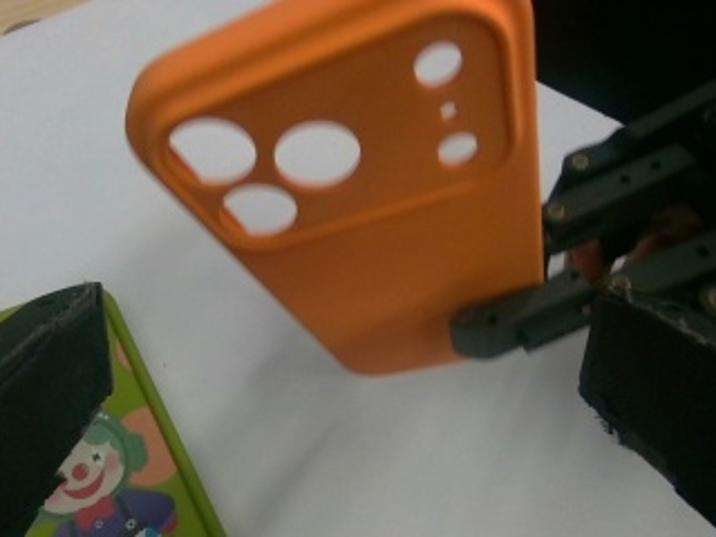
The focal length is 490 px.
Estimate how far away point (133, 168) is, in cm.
28.1
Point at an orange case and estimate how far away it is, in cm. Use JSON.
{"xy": [399, 240], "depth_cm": 12.0}
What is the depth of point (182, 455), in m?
0.190
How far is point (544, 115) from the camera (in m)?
0.398
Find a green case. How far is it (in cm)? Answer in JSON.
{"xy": [133, 493], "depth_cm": 17.9}
